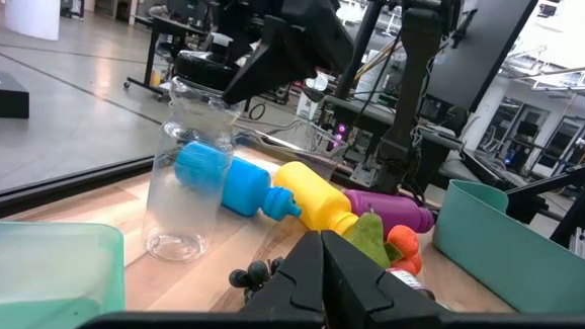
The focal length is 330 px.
To slide the black lid to the nearest side edge of the photo, which way should it move, right or left?
=> Left
In standard image pixel coordinates, would the check x(the yellow bottle at (323,202)) < x(the black lid) pass?
=> No
Would the blue bottle at (251,195) need a longer hook than the black lid to pull it in to the camera?
=> Yes
In a camera frame with z pointing forward, is the z-offset from the yellow bottle at (323,202) to the black lid negative or positive?
=> Negative
Suppose the blue bottle at (251,195) was the goal and the gripper had been traveling to the right as the camera sees it. Has it stopped short or overshot?
=> Overshot
